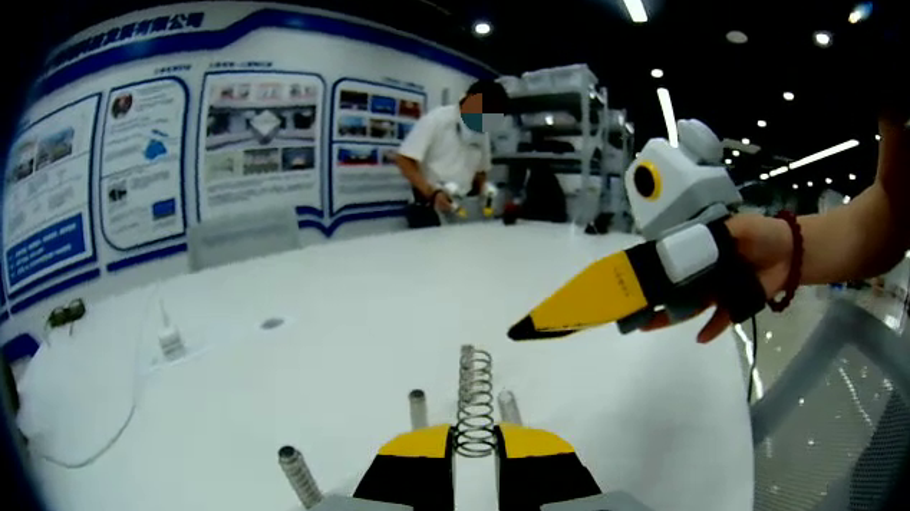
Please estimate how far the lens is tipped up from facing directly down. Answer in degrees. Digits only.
77
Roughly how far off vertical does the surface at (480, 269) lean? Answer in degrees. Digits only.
90
